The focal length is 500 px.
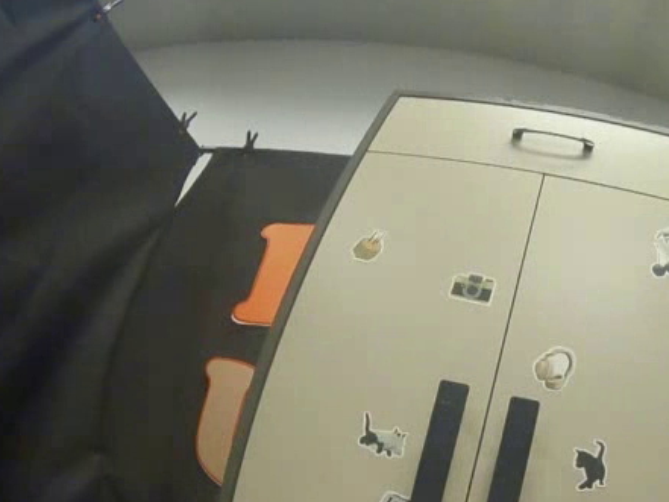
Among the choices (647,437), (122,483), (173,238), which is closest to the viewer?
(647,437)

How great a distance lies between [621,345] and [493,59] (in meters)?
1.749

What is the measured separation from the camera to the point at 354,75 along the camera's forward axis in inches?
72.92

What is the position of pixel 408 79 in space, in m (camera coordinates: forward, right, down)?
(1.788, 0.229, -0.762)

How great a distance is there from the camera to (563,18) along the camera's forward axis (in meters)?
1.606

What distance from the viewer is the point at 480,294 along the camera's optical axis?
513mm

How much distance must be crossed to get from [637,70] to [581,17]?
0.350 metres

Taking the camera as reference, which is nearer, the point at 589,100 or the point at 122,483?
the point at 122,483

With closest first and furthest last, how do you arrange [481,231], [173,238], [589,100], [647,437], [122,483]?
1. [647,437]
2. [481,231]
3. [122,483]
4. [173,238]
5. [589,100]

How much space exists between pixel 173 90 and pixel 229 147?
847 millimetres

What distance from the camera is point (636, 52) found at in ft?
5.069

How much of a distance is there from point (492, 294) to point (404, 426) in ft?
0.620

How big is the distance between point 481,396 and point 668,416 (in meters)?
0.198

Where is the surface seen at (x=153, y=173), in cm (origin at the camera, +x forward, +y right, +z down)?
(127.3, -51.1, -25.8)

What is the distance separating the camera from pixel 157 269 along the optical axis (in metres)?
1.222

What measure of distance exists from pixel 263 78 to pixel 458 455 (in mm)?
1914

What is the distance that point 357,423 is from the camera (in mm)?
473

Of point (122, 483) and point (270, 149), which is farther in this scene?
point (270, 149)

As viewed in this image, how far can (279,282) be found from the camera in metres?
1.153

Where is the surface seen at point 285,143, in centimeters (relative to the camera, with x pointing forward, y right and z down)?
(159.1, -18.0, -40.5)

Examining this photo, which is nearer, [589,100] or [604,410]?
[604,410]

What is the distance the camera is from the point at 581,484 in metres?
0.365

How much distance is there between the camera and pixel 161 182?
1305mm
